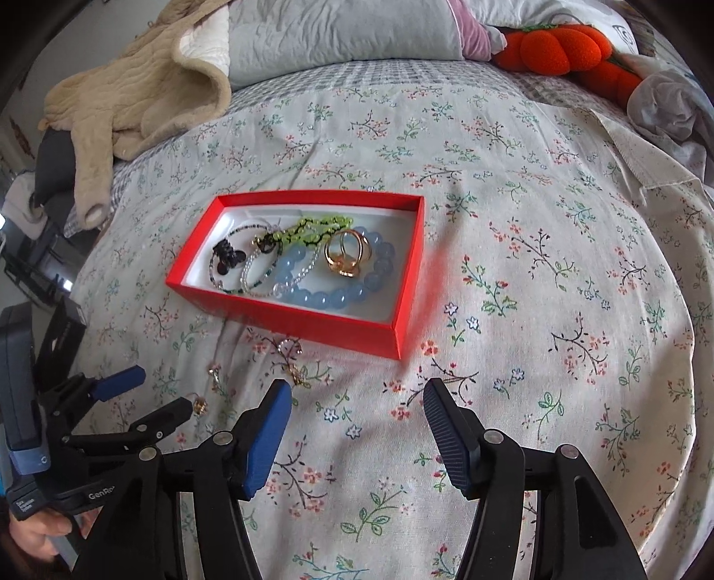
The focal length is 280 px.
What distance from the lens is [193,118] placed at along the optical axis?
1.177ft

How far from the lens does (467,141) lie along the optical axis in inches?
10.95

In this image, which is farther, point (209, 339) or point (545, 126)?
point (545, 126)

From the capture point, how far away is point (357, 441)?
0.16 meters

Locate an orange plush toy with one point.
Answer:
(558, 49)

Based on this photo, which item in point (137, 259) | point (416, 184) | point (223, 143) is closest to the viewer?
point (416, 184)

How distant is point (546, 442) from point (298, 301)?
0.593 ft

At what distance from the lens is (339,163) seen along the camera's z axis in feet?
0.94

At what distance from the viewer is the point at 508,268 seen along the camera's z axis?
0.612ft

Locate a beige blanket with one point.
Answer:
(134, 98)

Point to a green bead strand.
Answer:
[312,232]

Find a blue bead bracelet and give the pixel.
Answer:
(348, 290)

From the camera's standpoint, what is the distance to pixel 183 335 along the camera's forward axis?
0.731 ft

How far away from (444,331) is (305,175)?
0.23 meters

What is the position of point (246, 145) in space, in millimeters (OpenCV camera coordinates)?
(-179, -272, 356)

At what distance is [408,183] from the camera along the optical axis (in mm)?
240

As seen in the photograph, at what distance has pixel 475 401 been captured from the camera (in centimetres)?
15.5

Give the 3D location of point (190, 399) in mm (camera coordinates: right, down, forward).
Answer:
(-144, 73, 197)

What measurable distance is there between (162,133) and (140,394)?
610 mm

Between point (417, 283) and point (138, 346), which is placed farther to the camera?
point (138, 346)

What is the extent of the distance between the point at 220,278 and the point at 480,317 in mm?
191
